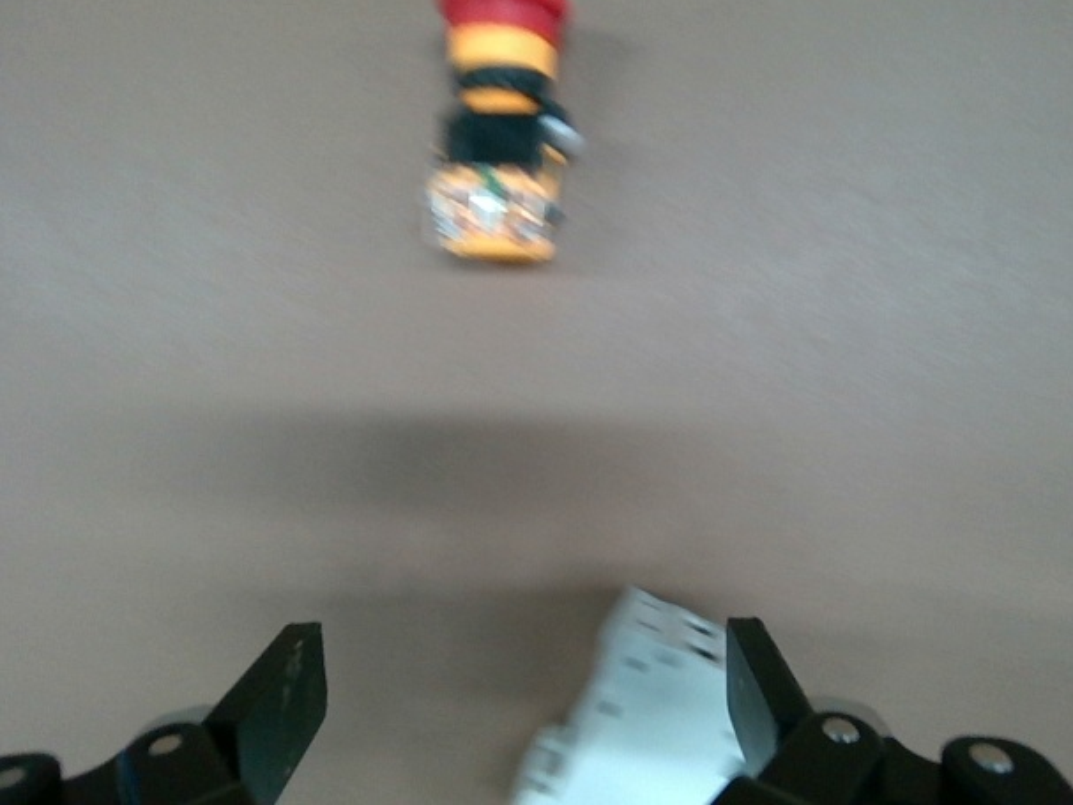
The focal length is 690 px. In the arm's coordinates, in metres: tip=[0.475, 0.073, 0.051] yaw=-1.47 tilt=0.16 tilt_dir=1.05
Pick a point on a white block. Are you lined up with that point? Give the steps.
White block: at (646, 717)
Going straight down, the gripper lands at: (559, 560)
Error right in the image ≈ 0.028 m
Error up in the image ≈ -0.034 m
Image right, in the arm's axes = (cos(yaw), sin(yaw)) = (cos(-1.47), sin(-1.47)) = (0.101, -0.995)
Image up, in the arm's axes = (-sin(yaw), cos(yaw)) = (0.995, 0.101)
Move = error right × image right + error up × image up = 0.028 × (0.101, -0.995) + (-0.034) × (0.995, 0.101) = (-0.031, -0.031) m
Target = tip + move = (0.475, 0.073) + (-0.031, -0.031) = (0.444, 0.042) m
Distance to move = √((-0.031)² + (-0.031)²) = 0.044 m
Lined up (within 0.02 m)? 0.044 ≥ 0.02, so no
